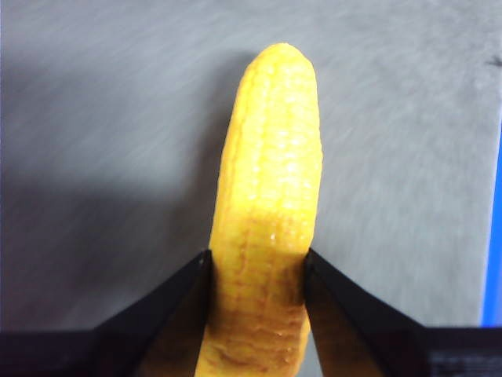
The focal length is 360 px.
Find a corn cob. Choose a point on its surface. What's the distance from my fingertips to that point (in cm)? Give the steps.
Where the fingertips would meet: pixel (256, 261), depth: about 13.3 cm
Corn cob: pixel (262, 233), depth: about 11.7 cm
Ahead = object depth - fingertip depth = 11.7 - 13.3 = -1.6 cm
Right of the fingertips: about 0.2 cm
Down from the fingertips: about -1.2 cm
Distance = sqrt(ahead^2 + right^2 + down^2) = sqrt((-1.6)^2 + 0.2^2 + (-1.2)^2) = 2.0 cm
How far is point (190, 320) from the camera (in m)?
0.103
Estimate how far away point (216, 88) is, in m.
0.167
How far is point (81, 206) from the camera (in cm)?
16.3
